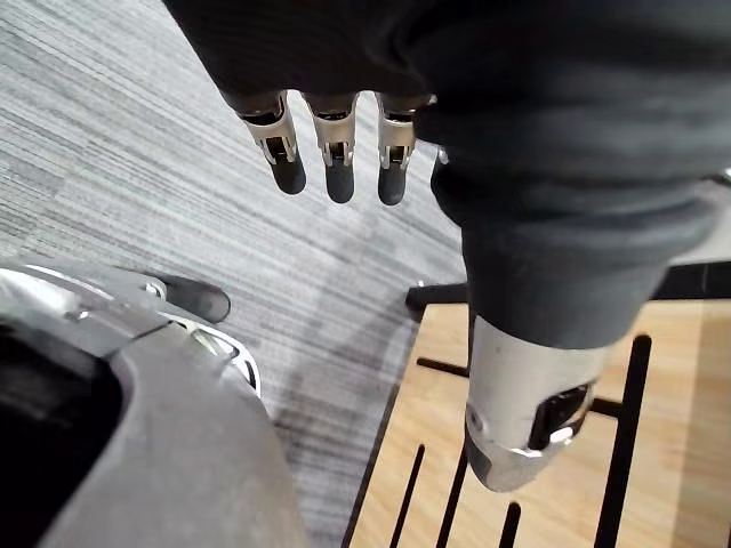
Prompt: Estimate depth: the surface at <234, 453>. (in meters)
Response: 0.131m.

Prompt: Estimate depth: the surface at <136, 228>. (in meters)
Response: 0.509m.

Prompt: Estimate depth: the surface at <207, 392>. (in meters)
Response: 0.159m.

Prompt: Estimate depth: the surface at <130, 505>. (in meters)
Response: 0.088m.

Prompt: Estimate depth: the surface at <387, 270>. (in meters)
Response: 0.685m.

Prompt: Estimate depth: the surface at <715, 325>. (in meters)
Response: 0.286m.

